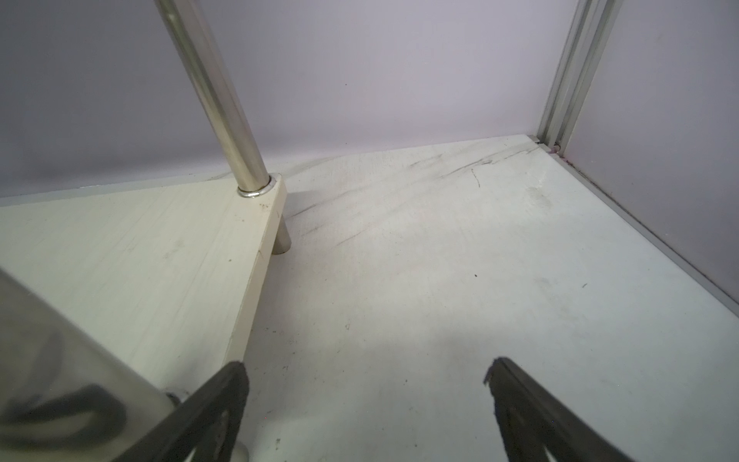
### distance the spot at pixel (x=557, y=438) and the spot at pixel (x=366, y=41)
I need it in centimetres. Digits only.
37.6

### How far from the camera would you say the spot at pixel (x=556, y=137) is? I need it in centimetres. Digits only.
39.3

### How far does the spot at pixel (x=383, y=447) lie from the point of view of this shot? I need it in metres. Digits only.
0.141

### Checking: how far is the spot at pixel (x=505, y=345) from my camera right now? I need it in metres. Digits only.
0.173

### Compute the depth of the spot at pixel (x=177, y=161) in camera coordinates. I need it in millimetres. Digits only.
413

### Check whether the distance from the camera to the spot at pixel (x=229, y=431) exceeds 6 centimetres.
yes

